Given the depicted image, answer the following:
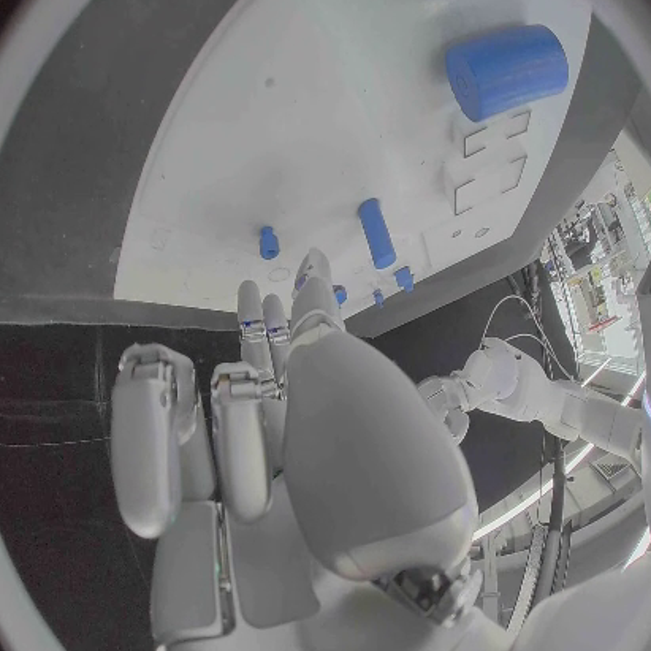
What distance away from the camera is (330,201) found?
0.459 ft

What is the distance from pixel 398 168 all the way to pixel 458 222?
4.83 inches

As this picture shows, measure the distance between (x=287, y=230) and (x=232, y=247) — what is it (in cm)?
4.4

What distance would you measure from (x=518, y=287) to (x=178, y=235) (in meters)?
0.978

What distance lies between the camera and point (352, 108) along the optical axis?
0.087 m

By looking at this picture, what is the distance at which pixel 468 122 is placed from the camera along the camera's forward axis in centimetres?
9.3

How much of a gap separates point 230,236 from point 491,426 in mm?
1065

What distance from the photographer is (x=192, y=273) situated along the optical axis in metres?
0.159

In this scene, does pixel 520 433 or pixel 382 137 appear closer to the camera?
pixel 382 137

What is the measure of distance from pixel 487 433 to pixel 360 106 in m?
1.054

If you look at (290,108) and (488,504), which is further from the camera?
(488,504)

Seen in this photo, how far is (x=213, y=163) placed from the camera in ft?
0.293

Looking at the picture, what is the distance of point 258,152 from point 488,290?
88.7 centimetres

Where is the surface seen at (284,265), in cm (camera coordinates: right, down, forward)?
(-3.9, -4.6, 20.0)

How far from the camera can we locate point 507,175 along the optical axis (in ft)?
0.404

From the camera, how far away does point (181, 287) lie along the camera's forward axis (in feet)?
0.555

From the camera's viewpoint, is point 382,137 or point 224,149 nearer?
point 224,149

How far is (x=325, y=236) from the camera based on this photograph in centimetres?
17.7

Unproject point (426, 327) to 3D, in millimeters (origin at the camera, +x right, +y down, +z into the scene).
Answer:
(408, 2, 801)

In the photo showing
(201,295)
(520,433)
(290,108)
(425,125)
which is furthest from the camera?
(520,433)

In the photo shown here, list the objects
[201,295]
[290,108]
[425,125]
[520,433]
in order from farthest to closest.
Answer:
[520,433], [201,295], [425,125], [290,108]

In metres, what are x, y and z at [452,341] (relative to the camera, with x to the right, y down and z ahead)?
(0.501, 0.046, 0.754)

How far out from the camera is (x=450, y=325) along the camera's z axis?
29.70 inches
